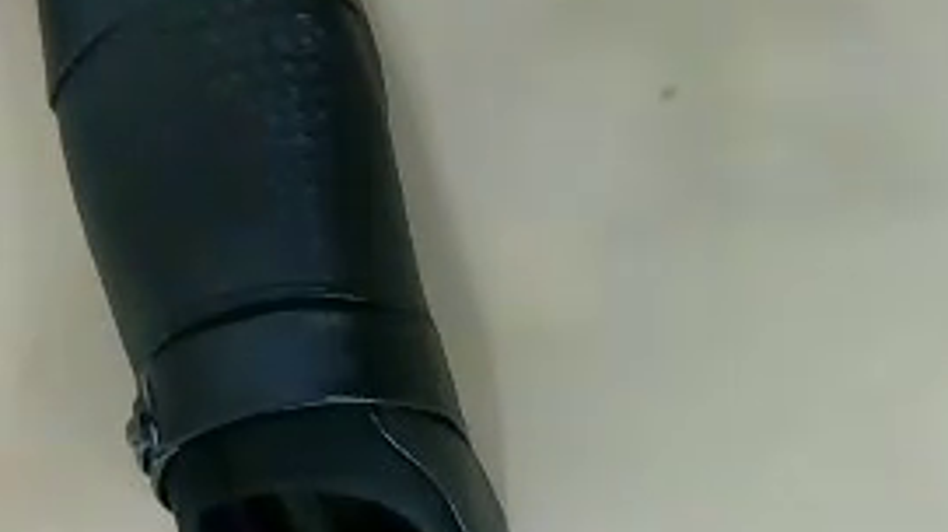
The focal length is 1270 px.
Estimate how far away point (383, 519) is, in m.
0.289
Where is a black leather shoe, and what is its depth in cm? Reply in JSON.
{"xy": [211, 61], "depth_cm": 27.6}
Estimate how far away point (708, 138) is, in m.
0.346
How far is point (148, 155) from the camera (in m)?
0.279
